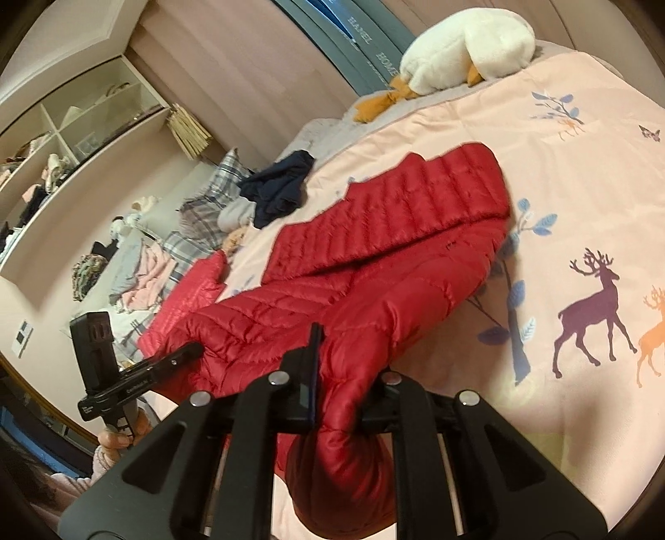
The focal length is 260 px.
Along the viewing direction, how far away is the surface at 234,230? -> The camera is 1.114 metres from the surface at 234,230.
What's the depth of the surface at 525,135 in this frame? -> Maybe 0.318 metres.
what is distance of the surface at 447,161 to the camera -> Around 0.305 metres.
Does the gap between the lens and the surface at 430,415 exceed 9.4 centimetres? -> Nope.
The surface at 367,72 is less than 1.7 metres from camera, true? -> Yep.
